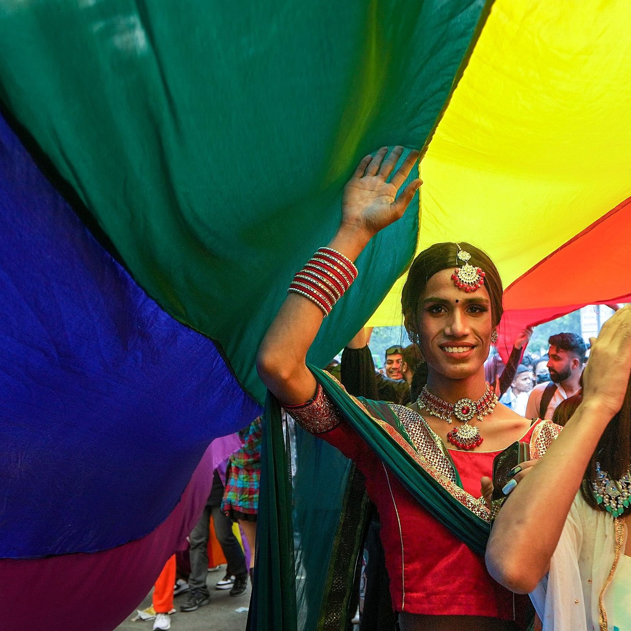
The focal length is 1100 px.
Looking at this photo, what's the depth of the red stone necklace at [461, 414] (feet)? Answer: 6.5
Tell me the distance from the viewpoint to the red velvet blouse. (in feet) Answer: 5.9
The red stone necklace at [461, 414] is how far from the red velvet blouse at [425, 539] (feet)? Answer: 0.9
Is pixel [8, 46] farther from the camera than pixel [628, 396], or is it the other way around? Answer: pixel [628, 396]
